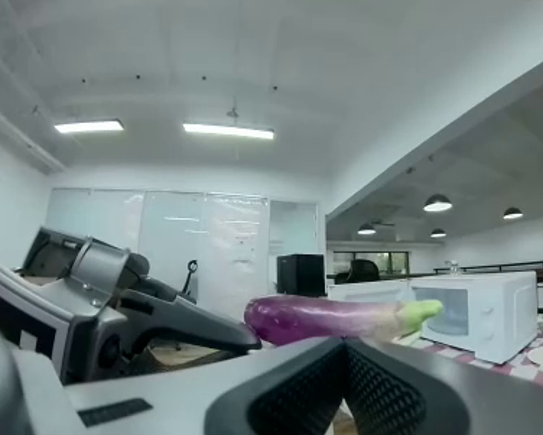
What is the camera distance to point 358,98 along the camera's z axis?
2.884 m

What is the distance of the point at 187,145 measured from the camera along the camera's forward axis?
4130 millimetres

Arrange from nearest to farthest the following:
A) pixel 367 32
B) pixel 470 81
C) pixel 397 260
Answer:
pixel 470 81 → pixel 367 32 → pixel 397 260

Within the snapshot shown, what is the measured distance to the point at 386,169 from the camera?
2122 millimetres

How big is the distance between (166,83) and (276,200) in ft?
8.551

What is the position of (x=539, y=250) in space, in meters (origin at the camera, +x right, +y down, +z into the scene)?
(5.624, 0.634, 2.346)

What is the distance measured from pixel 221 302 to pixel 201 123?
2.646 m

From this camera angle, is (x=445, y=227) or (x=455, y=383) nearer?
(x=455, y=383)

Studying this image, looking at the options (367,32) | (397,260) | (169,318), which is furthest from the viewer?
(397,260)

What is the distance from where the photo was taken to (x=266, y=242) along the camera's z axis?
12.801ft

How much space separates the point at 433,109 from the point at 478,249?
4.877m

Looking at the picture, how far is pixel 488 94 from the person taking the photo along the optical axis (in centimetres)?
85.3

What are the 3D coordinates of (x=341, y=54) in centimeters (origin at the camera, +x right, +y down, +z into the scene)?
(72.2, -207.5, 233.5)

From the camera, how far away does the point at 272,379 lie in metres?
0.067

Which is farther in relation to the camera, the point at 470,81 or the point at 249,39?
the point at 249,39

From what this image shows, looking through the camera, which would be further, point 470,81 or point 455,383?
point 470,81

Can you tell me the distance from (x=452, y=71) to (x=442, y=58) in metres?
0.223

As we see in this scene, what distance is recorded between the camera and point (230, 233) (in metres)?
3.874

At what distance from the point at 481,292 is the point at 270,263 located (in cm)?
354.6

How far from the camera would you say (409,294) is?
2.387 feet

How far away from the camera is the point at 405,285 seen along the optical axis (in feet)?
2.410

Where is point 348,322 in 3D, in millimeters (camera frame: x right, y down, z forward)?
(51, 75, 137)

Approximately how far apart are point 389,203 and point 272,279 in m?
3.299
